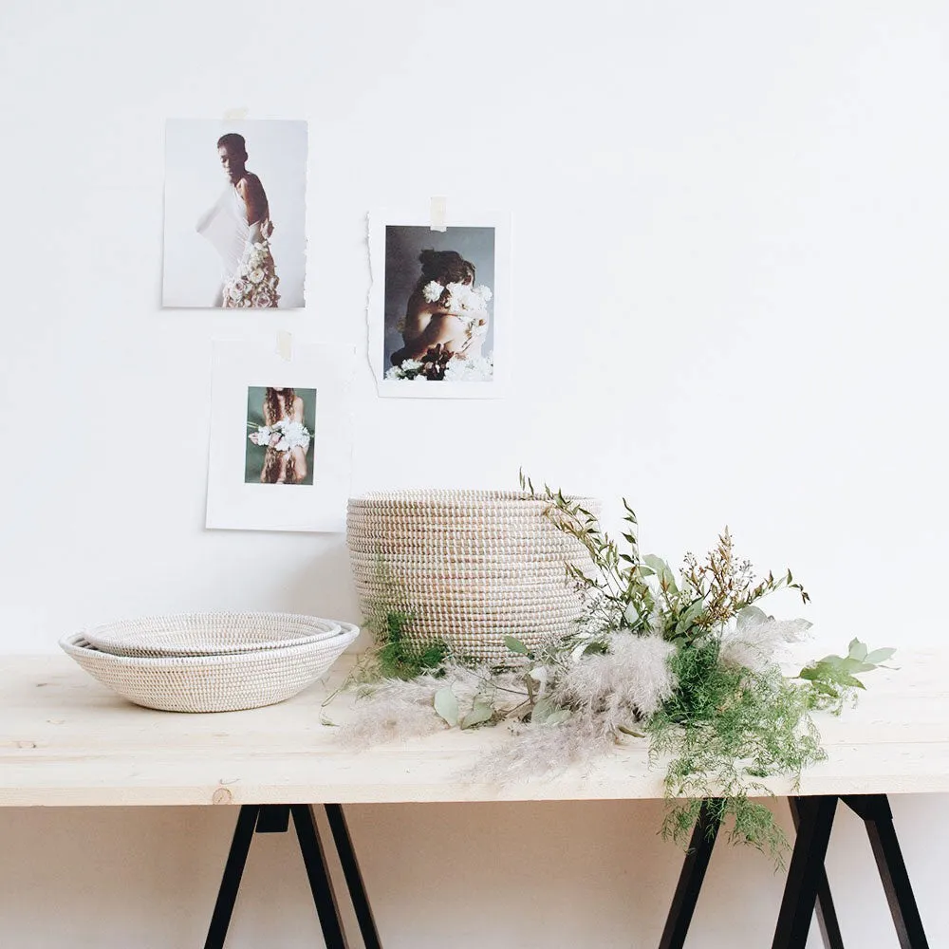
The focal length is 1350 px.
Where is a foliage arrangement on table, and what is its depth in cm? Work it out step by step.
Pixel: (632, 679)
Opposite edges: (362, 668), (860, 687)
Apparent size = √((860 − 362)² + (687 − 668)²) = 498 px
Actual size ≈ 61.5 cm
Depth = focal length × actual size / apparent size = 1350 × 61.5 / 498 = 166.7 cm
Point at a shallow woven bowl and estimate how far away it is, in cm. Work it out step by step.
Pixel: (211, 674)
Opposite edges: (83, 668), (330, 665)
Apparent size = √((330 − 83)² + (668 − 665)²) = 247 px
Actual size ≈ 31.1 cm
Depth = focal length × actual size / apparent size = 1350 × 31.1 / 247 = 170.0 cm
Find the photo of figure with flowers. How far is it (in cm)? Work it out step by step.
Pixel: (235, 214)
Opposite edges: (232, 307), (237, 121)
Apparent size = √((237 − 232)² + (307 − 121)²) = 186 px
Actual size ≈ 29.7 cm
Depth = focal length × actual size / apparent size = 1350 × 29.7 / 186 = 215.6 cm
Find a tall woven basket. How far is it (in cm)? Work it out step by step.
Pixel: (466, 567)
Opposite edges: (348, 544), (576, 591)
Apparent size = √((576 − 348)² + (591 − 544)²) = 233 px
Actual size ≈ 31.6 cm
Depth = focal length × actual size / apparent size = 1350 × 31.6 / 233 = 183.1 cm
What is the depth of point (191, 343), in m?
2.151
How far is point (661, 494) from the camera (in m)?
2.156
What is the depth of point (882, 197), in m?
2.179
